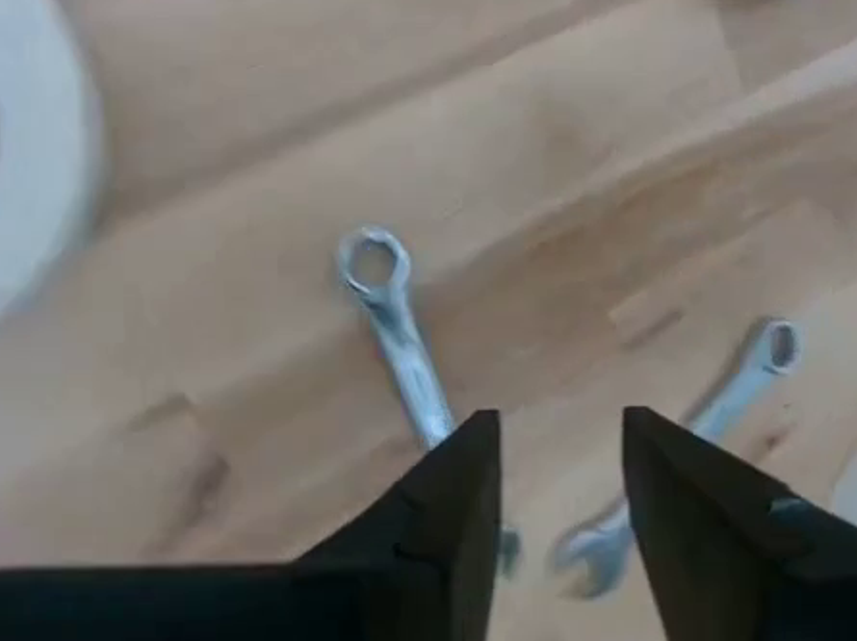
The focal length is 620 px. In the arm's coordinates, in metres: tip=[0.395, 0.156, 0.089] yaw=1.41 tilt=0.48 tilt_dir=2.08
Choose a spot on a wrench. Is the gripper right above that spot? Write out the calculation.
Wrench: pixel (594, 549)
Going straight down, the gripper lands at: (422, 365)
Error right in the image ≈ 0.065 m
Error up in the image ≈ -0.070 m
Image right, in the arm's axes = (cos(yaw), sin(yaw)) = (cos(1.41), sin(1.41)) = (0.160, 0.987)
Image up, in the arm's axes = (-sin(yaw), cos(yaw)) = (-0.987, 0.160)
Move = error right · image right + error up · image up = 0.065 · (0.160, 0.987) + (-0.070) · (-0.987, 0.160) = (0.079, 0.053) m
Goal = tip + move = (0.395, 0.156) + (0.079, 0.053) = (0.474, 0.209) m
Distance to move = √(0.079² + 0.053²) = 0.095 m
Lined up (within 0.02 m)? 0.095 ≥ 0.02, so no
